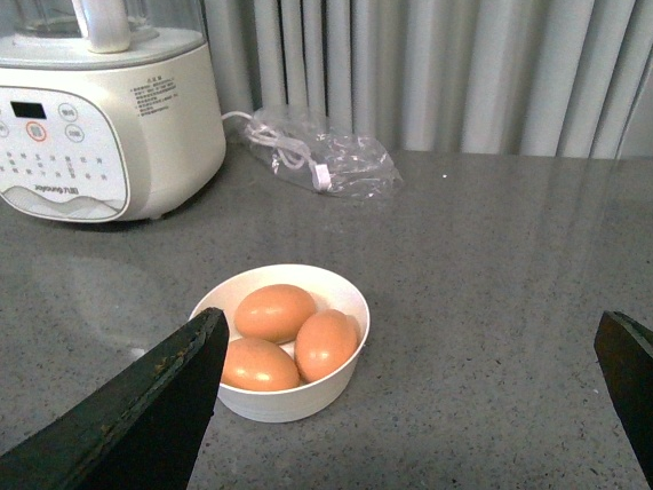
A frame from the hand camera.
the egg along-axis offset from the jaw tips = 165 mm
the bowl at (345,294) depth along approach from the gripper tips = 186 mm
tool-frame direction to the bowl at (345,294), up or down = Down
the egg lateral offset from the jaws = Left 71 mm
